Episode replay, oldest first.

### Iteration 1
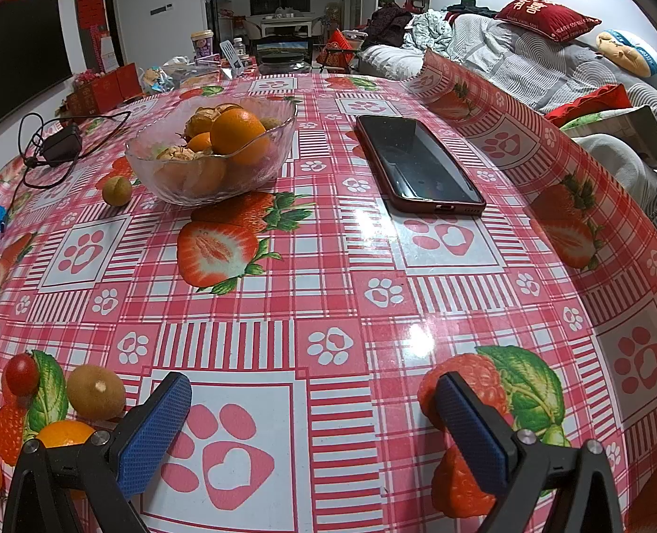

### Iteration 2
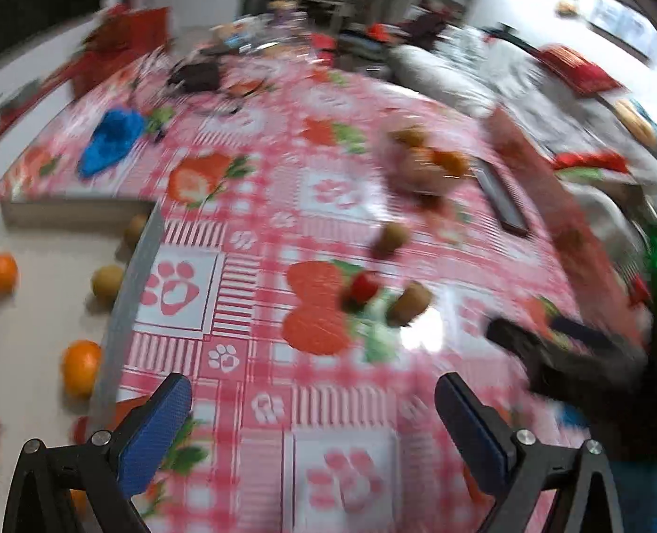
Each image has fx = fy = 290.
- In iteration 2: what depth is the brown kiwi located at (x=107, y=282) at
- 146 millimetres
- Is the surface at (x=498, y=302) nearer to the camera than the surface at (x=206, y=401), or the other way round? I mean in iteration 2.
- The surface at (x=206, y=401)
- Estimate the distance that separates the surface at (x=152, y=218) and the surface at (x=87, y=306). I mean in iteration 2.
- 80 millimetres
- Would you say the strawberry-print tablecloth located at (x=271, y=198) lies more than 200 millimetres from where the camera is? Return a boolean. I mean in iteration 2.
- True
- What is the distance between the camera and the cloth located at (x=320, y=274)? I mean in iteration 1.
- 146 millimetres
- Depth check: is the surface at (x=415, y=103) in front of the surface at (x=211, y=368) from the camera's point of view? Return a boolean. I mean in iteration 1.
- False
